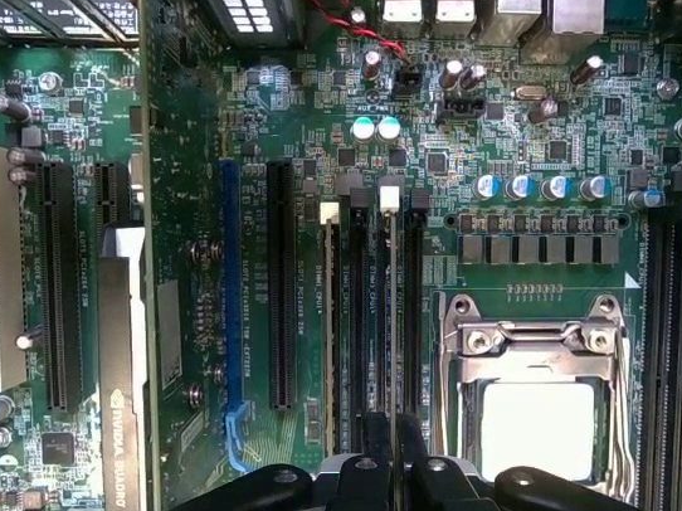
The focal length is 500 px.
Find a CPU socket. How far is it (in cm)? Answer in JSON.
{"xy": [540, 410], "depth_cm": 18.5}
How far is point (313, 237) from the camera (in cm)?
18.5
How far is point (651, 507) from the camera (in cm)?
19.3
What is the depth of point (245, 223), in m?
0.18
